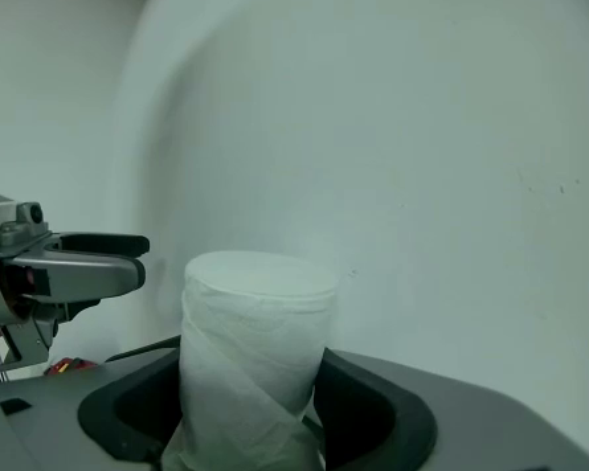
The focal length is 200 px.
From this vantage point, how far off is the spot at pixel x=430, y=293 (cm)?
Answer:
7.9 cm.
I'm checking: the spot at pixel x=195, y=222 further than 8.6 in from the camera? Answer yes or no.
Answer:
No.
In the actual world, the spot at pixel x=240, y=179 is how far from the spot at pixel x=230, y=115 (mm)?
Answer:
53 mm.
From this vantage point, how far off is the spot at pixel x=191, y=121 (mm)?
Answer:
162 mm.
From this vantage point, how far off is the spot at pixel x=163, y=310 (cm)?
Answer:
20.3 cm.
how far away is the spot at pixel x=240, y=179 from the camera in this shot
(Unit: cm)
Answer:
12.9 cm.
